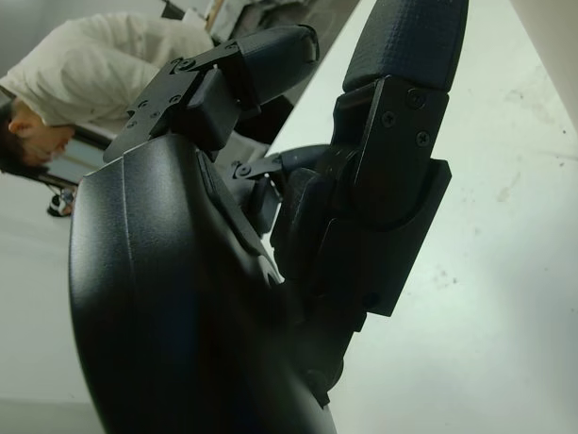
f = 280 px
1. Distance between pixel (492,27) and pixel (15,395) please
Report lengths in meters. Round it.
1.59 meters
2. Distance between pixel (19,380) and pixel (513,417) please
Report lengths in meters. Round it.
1.52 meters
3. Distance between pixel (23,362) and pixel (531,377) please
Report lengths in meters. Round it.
1.58 meters
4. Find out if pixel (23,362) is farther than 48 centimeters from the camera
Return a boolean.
true
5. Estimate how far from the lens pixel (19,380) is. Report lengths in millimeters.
1022 millimeters
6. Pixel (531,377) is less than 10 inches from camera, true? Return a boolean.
true
